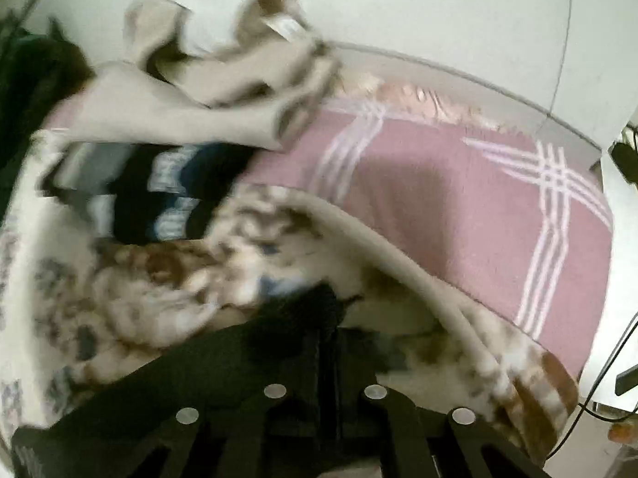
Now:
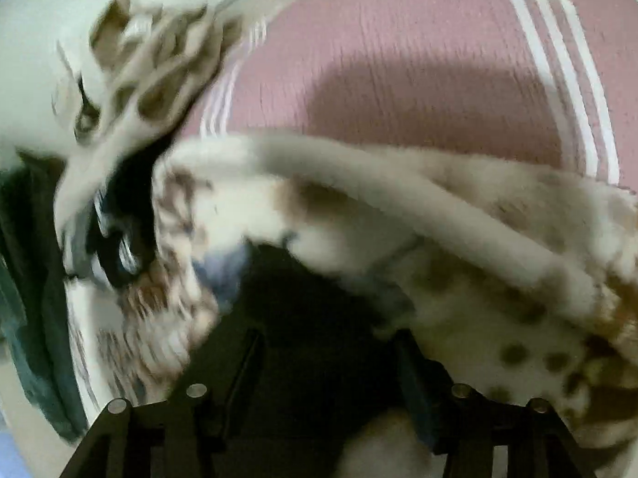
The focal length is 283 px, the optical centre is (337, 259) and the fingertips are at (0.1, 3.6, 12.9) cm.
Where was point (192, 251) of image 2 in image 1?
[265, 267]
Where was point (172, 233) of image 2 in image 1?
[247, 241]
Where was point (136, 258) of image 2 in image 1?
[184, 234]
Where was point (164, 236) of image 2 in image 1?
[233, 236]
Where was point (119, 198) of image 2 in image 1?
[204, 177]
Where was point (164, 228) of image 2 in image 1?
[241, 233]
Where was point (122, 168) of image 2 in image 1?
[221, 155]
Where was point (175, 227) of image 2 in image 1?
[255, 239]
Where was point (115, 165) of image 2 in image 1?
[213, 147]
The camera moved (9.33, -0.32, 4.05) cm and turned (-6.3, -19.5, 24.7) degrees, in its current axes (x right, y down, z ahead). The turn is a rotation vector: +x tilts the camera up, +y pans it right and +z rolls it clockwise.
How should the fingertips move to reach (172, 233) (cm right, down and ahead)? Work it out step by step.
Match in image 1: (247, 241)
Lens distortion: too large to triangulate
Depth ≈ 14.1 cm
Right of the camera ≈ -9.4 cm
Down from the camera ≈ -1.4 cm
Offset = (right, down, depth) - fingertips = (-9.4, -1.4, 14.1) - (0.1, 3.6, 12.9) = (-9.5, -5.0, 1.2) cm
Between the fingers? no
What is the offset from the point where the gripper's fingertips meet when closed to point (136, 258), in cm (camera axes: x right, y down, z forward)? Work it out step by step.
Match in image 1: (184, 234)
Lens distortion: too large to triangulate
Depth ≈ 16.6 cm
Right of the camera ≈ -14.4 cm
Down from the camera ≈ 0.0 cm
Offset = (right, down, depth) - fingertips = (-14.4, 0.0, 16.6) - (0.1, 3.6, 12.9) = (-14.5, -3.6, 3.7) cm
Between the fingers? no
